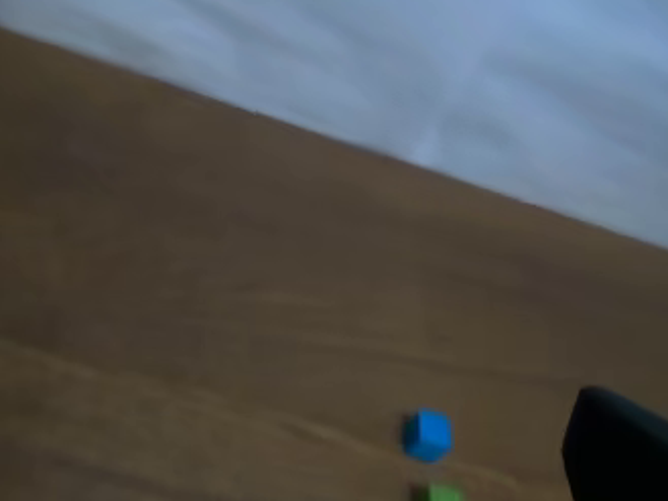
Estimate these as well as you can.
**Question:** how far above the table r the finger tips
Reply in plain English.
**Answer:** The drop is 13.9 inches.

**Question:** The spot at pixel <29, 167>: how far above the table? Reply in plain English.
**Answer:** It's 0.0 inches up.

